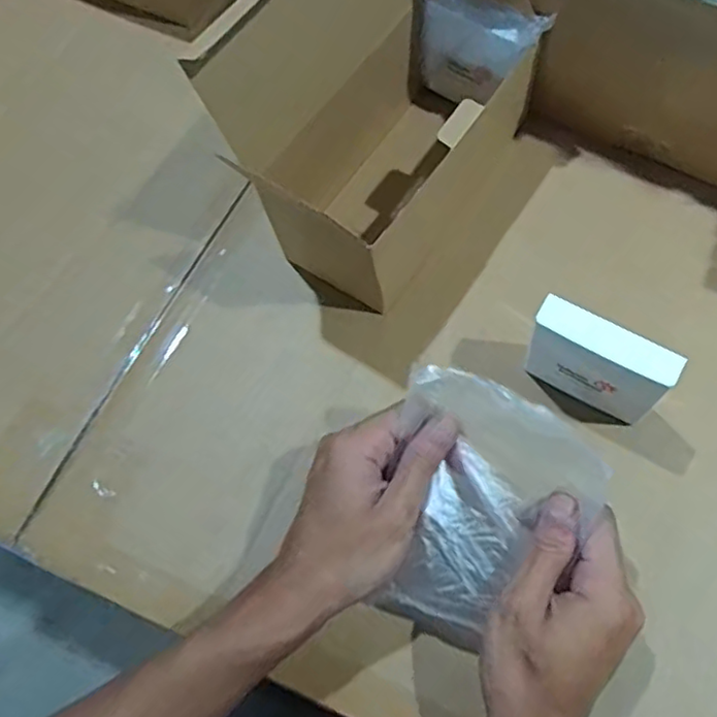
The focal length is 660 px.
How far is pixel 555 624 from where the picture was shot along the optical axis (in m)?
0.31

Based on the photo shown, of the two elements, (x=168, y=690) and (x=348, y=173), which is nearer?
(x=168, y=690)

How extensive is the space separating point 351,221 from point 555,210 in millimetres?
161

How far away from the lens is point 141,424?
462mm

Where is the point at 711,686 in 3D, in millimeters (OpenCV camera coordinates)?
(208, 192, 375)

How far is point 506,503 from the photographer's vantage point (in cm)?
35.5

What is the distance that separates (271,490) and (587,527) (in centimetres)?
20.5

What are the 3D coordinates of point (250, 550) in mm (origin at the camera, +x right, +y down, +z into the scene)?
(-64, 117, 428)

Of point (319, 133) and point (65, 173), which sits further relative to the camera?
point (65, 173)

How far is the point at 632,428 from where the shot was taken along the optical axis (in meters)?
0.42

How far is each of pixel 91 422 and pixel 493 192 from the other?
1.084ft

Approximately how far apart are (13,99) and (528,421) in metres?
0.52

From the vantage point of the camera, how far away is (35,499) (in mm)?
452

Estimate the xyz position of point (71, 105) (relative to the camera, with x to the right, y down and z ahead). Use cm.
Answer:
(-24.8, -22.5, 60.7)

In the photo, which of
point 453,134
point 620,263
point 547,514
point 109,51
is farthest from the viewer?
point 109,51

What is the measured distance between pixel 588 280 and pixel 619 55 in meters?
0.16

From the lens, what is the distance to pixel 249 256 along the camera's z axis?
498 millimetres

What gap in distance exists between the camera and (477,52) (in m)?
0.46

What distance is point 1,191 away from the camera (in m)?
0.61

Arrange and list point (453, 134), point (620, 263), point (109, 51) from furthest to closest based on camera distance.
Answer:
1. point (109, 51)
2. point (620, 263)
3. point (453, 134)

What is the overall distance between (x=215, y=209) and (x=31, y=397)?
0.18 metres

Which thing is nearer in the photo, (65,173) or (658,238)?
(658,238)

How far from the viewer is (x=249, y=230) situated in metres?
0.51
